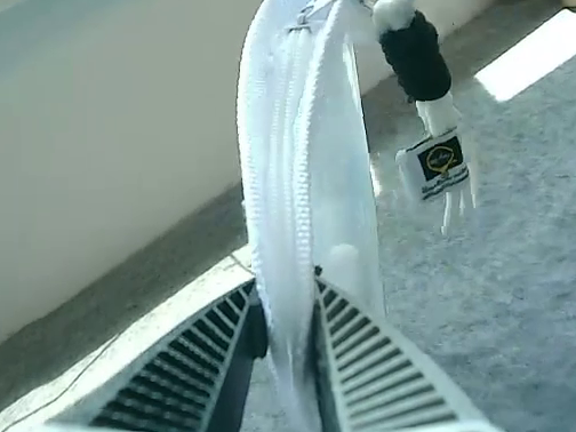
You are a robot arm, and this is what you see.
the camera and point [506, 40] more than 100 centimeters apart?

no

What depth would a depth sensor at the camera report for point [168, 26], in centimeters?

Around 44.7 centimeters.

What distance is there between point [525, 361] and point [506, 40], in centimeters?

Around 37.2 centimeters, point to point.

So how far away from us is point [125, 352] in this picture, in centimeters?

39.5 centimeters from the camera.

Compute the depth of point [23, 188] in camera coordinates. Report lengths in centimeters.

Somewhere near 45.5 centimeters.

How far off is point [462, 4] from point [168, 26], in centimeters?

About 34.2 centimeters.

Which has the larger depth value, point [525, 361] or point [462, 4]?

The farther one is point [462, 4].

